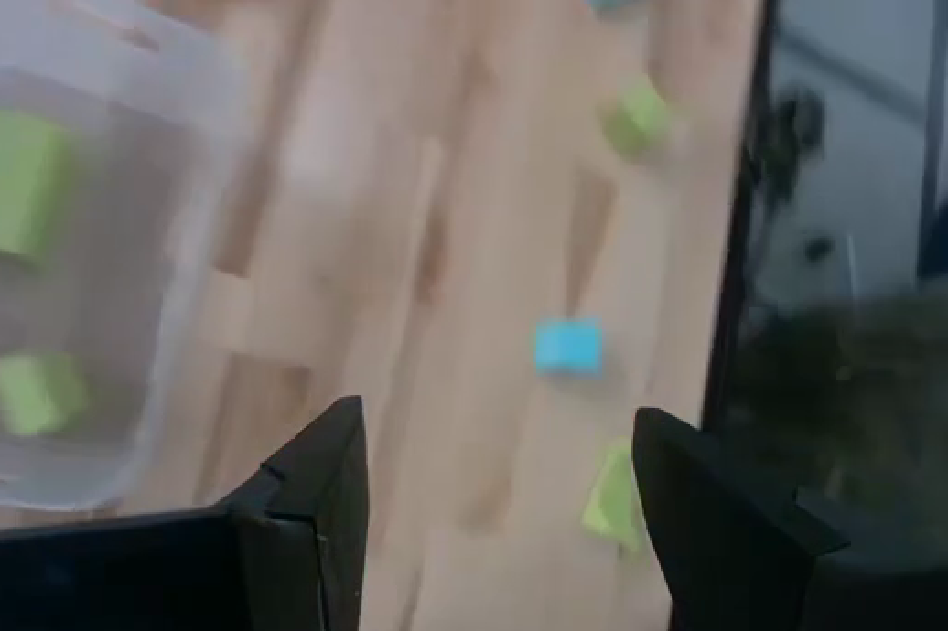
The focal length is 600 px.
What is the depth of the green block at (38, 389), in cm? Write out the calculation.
Real span ≈ 3.5 cm
Edge pixels: (33, 356), (46, 432)
Apparent span = √((46 - 33)² + (432 - 356)²) = 77 px
Distance = focal length · real span / apparent span = 600 · 3.5 / 77 = 27.3 cm
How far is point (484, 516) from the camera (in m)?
0.355
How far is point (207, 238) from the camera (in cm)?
30.9
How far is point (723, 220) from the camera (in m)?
0.434
